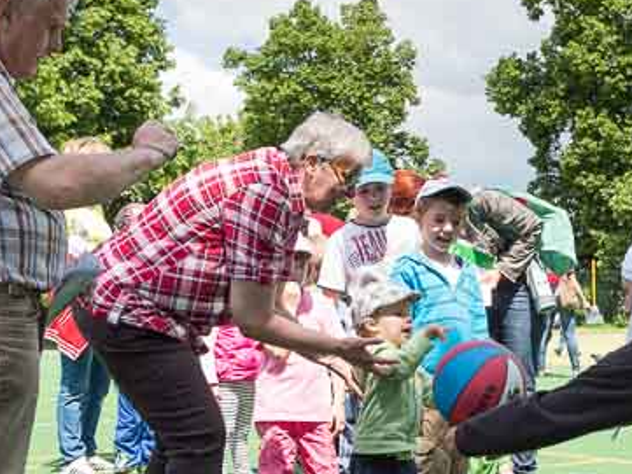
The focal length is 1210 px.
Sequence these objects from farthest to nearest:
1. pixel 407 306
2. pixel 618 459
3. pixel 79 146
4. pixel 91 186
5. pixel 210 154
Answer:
pixel 210 154
pixel 618 459
pixel 79 146
pixel 407 306
pixel 91 186

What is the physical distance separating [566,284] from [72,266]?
41.1 ft

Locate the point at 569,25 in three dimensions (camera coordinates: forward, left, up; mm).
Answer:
(48114, -10077, 8392)

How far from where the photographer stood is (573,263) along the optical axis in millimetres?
8503

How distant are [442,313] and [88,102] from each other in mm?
31254

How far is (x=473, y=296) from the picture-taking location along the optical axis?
624 cm

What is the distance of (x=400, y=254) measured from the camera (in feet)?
20.5

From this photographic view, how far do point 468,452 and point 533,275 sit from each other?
4.30 meters

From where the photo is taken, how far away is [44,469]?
996 cm

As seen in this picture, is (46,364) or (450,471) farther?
(46,364)

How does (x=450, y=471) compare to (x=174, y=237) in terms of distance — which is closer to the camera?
(x=174, y=237)

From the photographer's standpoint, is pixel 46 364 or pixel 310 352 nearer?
pixel 310 352

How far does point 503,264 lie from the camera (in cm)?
766

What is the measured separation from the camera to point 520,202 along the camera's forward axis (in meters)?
7.94

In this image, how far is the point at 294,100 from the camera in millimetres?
59117

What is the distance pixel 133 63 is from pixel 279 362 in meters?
32.7

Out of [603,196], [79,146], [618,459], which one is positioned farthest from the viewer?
[603,196]

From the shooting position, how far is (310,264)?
7150 mm

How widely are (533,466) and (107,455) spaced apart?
430cm

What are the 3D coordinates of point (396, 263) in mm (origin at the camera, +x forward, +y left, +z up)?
(6087, -406, -132)

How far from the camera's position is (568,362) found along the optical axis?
22537mm

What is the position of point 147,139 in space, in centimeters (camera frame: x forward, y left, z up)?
(372, 50, 29)

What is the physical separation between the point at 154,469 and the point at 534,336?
4.15 m
